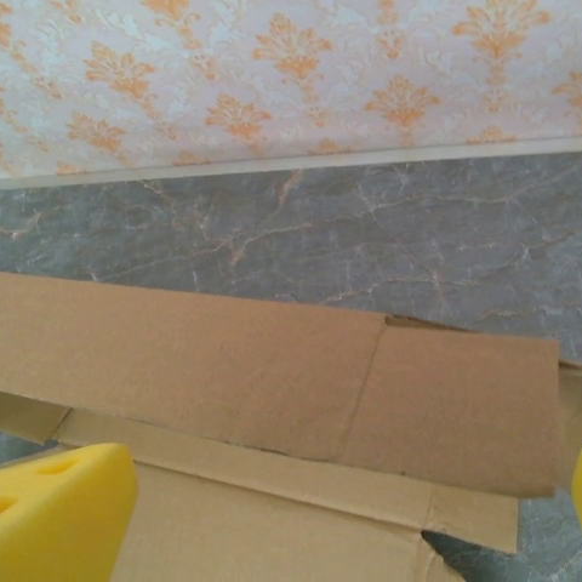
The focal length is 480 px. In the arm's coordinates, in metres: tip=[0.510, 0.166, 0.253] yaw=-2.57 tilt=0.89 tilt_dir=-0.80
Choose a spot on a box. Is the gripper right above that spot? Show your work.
Box: at (301, 437)
Spot straight below the gripper: (378, 471)
Gap right in the picture ≈ -0.021 m
Gap up in the picture ≈ 0.009 m
Picture right, in the arm's axes = (cos(yaw), sin(yaw)) = (cos(-2.57), sin(-2.57)) = (-0.841, -0.541)
Picture up, in the arm's axes = (-sin(yaw), cos(yaw)) = (0.541, -0.841)
Move = gap right × picture right + gap up × picture up = -0.021 × (-0.841, -0.541) + 0.009 × (0.541, -0.841) = (0.023, 0.004) m
Goal = tip + move = (0.510, 0.166) + (0.023, 0.004) = (0.533, 0.170) m
Distance to move = √(0.023² + 0.004²) = 0.023 m
Lined up (within 0.02 m)? 0.023 ≥ 0.02, so no
